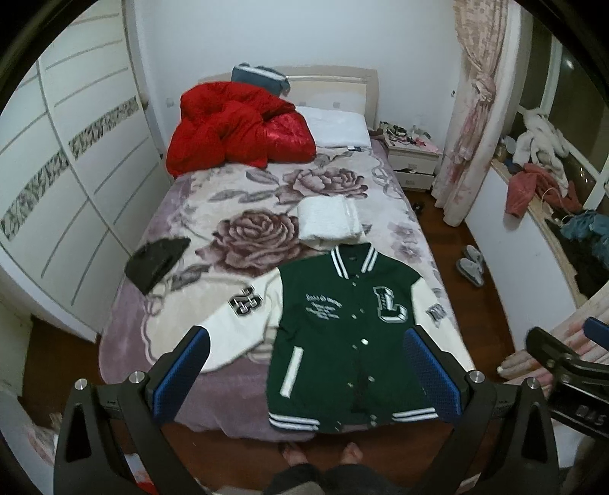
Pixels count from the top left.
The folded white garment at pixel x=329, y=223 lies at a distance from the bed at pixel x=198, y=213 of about 25.8 inches.
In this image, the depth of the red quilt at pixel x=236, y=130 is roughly 45.9 inches.
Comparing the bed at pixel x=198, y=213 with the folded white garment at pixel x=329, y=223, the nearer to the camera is the folded white garment.
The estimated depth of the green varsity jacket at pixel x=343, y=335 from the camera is 26.3 inches.
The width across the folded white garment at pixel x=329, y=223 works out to 9.2 inches.
